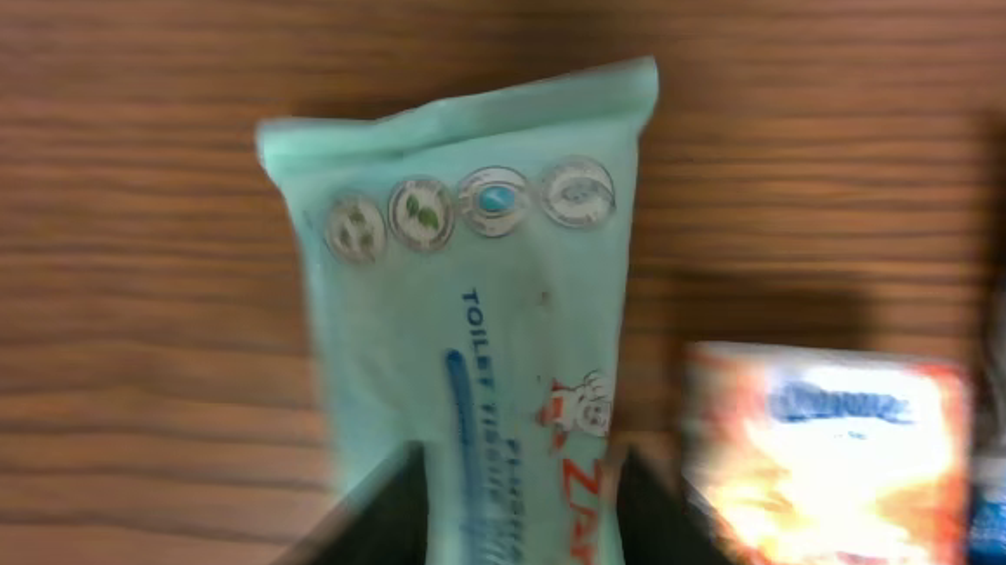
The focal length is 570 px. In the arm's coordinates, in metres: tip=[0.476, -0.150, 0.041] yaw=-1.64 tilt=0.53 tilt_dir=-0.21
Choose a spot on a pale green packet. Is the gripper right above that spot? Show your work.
Pale green packet: pixel (463, 199)
Where the gripper would land: (511, 464)
Offset right in the image ≈ -0.009 m
Offset up in the image ≈ 0.047 m
Image right, in the arm's axes = (cos(yaw), sin(yaw)) = (cos(-1.64), sin(-1.64)) = (-0.069, -0.998)
Image up, in the arm's axes = (-sin(yaw), cos(yaw)) = (0.998, -0.069)
Move = offset right × image right + offset up × image up = -0.009 × (-0.069, -0.998) + 0.047 × (0.998, -0.069) = (0.048, 0.006) m
New position = tip + move = (0.476, -0.150) + (0.048, 0.006) = (0.524, -0.144) m
Length of the move = √(0.048² + 0.006²) = 0.048 m
Lined up (within 0.02 m)? 0.048 ≥ 0.02, so no
